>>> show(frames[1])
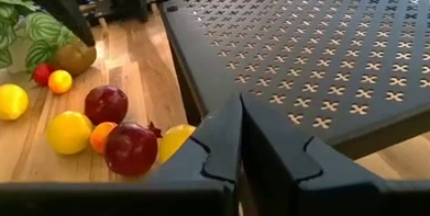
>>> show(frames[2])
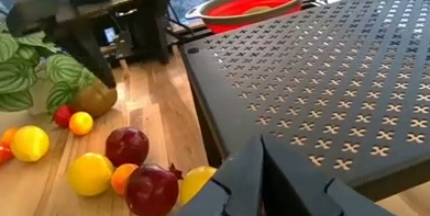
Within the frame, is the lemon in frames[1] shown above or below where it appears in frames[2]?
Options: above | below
above
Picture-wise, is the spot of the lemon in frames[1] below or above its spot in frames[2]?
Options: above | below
above
